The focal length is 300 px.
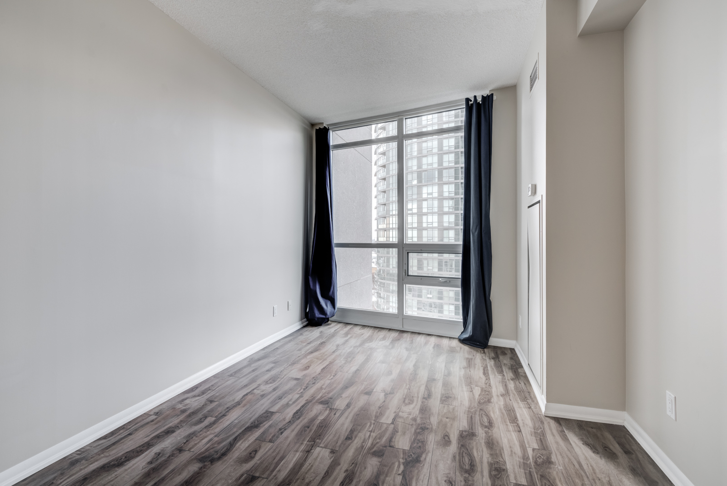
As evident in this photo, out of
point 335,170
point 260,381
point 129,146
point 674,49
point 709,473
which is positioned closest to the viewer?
point 709,473

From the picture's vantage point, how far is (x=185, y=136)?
7.69 ft

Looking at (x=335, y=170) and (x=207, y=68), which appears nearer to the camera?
(x=207, y=68)

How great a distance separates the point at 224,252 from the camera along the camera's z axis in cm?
273

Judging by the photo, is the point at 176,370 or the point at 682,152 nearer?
the point at 682,152

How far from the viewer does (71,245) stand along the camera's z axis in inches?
65.3

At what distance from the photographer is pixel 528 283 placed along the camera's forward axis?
8.49 ft

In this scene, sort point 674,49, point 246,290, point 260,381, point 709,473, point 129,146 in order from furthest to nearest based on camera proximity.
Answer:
point 246,290
point 260,381
point 129,146
point 674,49
point 709,473

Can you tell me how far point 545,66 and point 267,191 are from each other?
8.77 feet

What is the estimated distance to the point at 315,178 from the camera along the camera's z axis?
4.20m

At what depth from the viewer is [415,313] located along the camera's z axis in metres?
3.77

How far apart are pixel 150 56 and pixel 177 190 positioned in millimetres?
919

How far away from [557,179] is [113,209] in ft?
9.23

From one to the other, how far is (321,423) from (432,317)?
209cm

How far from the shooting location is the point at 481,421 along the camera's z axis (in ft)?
6.29

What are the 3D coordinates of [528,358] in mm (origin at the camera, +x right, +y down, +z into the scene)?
(1419, 994, 2600)

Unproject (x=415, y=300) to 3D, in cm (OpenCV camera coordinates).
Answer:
(64, 72, 377)

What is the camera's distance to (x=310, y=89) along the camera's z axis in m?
3.26

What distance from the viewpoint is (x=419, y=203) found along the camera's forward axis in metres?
3.71

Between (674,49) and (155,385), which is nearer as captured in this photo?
(674,49)

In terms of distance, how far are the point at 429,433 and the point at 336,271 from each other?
259 cm

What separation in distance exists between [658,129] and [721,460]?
4.88ft

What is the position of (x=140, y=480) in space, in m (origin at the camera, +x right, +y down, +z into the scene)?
(-1.07, 1.13, 1.45)
